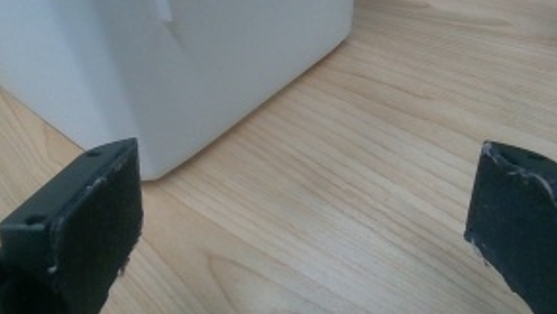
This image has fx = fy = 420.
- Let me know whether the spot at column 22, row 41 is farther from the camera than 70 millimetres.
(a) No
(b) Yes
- b
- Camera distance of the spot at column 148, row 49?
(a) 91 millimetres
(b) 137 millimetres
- b
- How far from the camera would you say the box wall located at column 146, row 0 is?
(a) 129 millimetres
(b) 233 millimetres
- a
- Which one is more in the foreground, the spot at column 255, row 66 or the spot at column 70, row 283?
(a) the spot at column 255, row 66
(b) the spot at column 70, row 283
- b
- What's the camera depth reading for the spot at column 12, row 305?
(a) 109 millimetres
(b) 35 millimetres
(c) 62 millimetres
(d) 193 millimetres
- c
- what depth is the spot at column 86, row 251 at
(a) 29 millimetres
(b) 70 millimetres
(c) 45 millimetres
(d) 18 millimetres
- b
